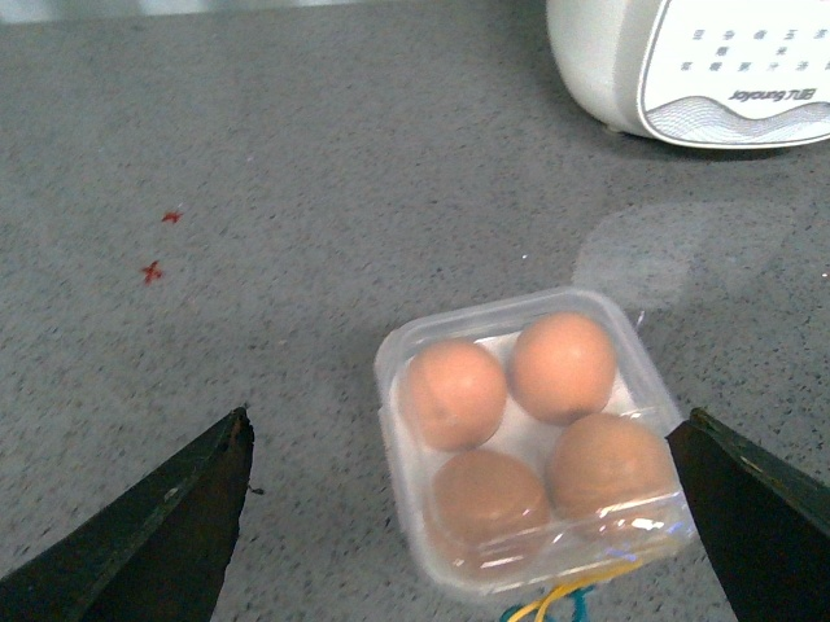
Q1. Would a gripper starting at the left edge of the image have less or more risk of hitting the box at <560, 550> than one at the right edge?
(1) more
(2) less
A1. 2

Q2. For the top egg at <563, 366> to be kept by the crop, which half of the frame should be trimmed off, left or right?
(1) right
(2) left
A2. 2

